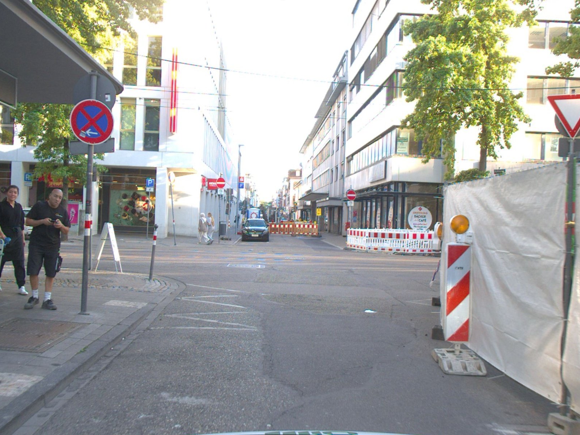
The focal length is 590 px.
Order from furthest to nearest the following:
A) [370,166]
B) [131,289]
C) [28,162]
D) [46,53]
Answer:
[370,166] > [28,162] > [131,289] > [46,53]

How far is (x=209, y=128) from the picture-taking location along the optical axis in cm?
4154

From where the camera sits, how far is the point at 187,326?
827cm

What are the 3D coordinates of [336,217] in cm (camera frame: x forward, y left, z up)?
(5837, -464, 1)

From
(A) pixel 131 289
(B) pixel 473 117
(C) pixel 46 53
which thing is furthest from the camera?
(B) pixel 473 117

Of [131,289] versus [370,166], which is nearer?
[131,289]

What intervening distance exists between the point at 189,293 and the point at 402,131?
976 inches

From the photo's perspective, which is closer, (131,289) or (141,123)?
(131,289)

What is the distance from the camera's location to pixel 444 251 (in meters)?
7.75

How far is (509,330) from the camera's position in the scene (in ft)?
18.3

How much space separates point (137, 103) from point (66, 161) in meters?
6.13

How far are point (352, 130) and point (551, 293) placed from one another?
47039 millimetres

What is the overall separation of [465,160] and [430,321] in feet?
85.6

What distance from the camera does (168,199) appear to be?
33407 mm

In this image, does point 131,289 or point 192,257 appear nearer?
point 131,289

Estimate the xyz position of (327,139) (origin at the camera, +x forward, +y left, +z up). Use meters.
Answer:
(70.13, -4.54, 8.90)

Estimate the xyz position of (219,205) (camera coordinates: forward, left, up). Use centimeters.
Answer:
(5517, 670, 107)

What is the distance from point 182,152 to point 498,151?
18.1 metres

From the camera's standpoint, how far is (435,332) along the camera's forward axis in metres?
7.95

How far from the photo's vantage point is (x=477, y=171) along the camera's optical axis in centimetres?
2988

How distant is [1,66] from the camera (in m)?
9.11

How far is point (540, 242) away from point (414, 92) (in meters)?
23.9

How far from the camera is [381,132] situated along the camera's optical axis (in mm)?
36722
